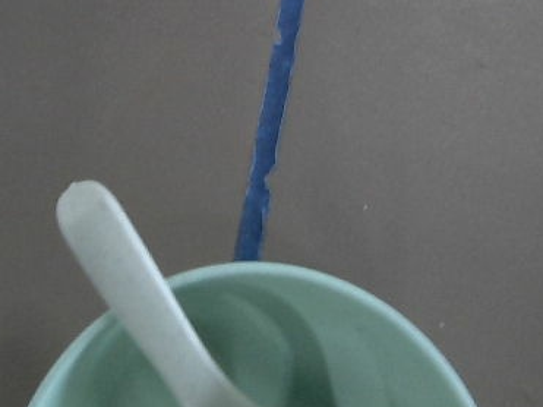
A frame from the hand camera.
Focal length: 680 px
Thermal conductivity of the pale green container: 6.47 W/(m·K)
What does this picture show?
A white spoon rests in a pale green bowl or cup on a dark grey surface with a blue strip running across it.
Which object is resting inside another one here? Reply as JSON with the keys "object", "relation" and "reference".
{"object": "white spoon", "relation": "in", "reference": "pale green bowl"}
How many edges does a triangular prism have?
A triangular prism has nine edges.
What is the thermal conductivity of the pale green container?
Its thermal conductivity is 6.47 W/(m·K).
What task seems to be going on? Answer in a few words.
Possibly handling a spoon in a bowl
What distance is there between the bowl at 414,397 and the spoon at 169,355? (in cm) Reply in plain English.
My estimate is 7.6 cm.
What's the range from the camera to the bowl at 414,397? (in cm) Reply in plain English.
21.2 cm, roughly.
